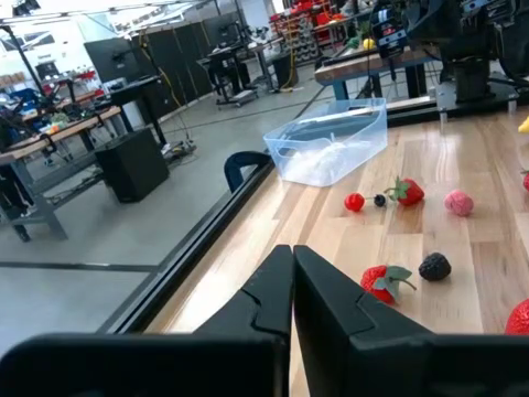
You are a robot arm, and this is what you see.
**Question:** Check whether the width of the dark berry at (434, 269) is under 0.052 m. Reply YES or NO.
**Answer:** YES

